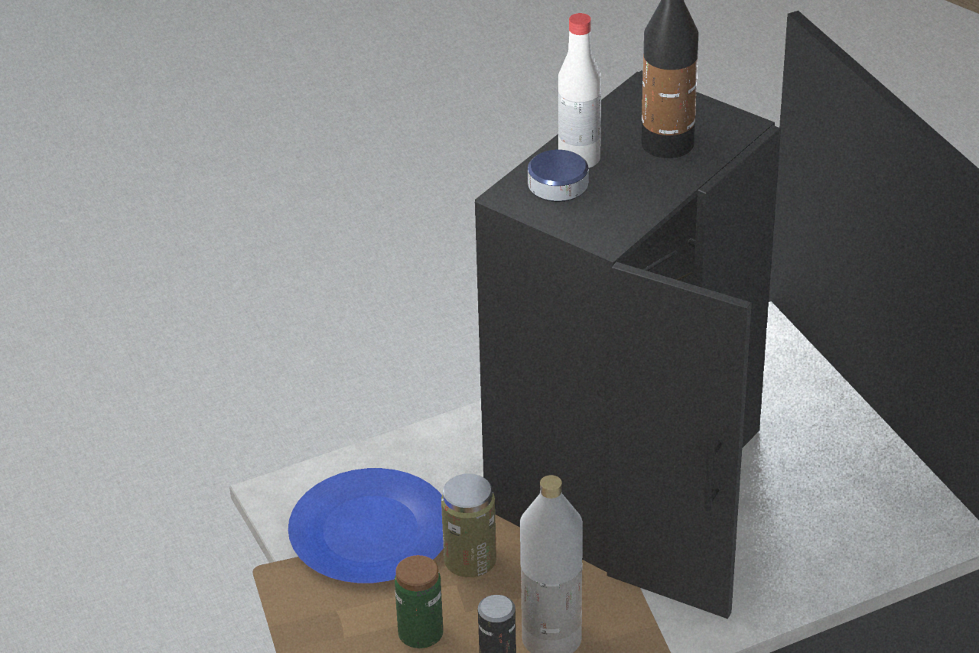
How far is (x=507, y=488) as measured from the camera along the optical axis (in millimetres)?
3564

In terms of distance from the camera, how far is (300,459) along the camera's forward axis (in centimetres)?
494.7

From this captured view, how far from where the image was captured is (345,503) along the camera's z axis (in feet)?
11.945

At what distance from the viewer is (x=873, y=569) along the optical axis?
11.523 feet

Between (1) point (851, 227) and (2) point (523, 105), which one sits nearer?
(1) point (851, 227)

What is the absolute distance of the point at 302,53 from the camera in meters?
6.170

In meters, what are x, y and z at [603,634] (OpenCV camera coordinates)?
(0.168, 0.453, 3.421)

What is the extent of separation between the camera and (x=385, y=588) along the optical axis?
137.91 inches

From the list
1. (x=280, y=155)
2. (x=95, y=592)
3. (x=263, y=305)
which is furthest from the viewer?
(x=280, y=155)

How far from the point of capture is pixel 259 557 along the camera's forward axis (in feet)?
15.502

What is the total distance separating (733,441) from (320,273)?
7.744 feet

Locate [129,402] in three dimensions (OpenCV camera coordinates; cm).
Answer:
(-78.9, 16.7, 510.1)

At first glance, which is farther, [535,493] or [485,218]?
[535,493]

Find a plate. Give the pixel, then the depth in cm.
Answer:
(366, 524), 360.4 cm

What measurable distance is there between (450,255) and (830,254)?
1.836 m

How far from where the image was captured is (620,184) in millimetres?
3277

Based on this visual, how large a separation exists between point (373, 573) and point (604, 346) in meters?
0.551

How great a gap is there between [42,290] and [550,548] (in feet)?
8.130
